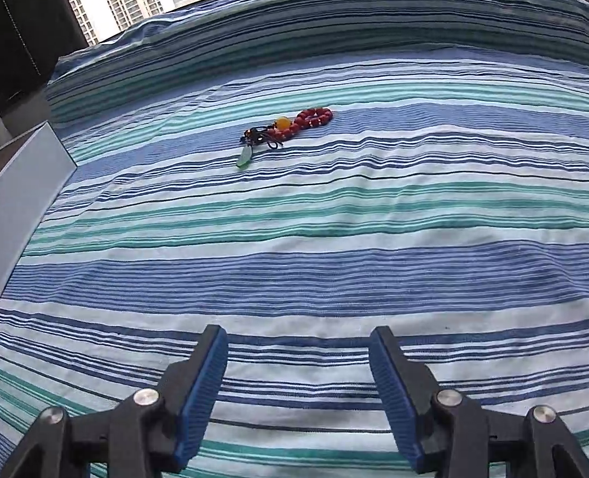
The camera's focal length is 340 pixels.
From the lens, point x=29, y=345 is about 240 millimetres away.
In this image, the depth of point x=169, y=100 is roughly 518 millimetres.
The depth at point x=186, y=190 is 328 millimetres.
Point x=465, y=275 lies at roughly 201 millimetres from the camera.
The vector from point x=380, y=54 to point x=465, y=275 has a length of 401 millimetres.
Of point x=395, y=267 and point x=358, y=221, the one farther from the camera is point x=358, y=221.
The Euclidean distance from point x=169, y=100 to point x=186, y=190 measures 290 millimetres.
The camera is separated from point x=380, y=54 by 453 millimetres.
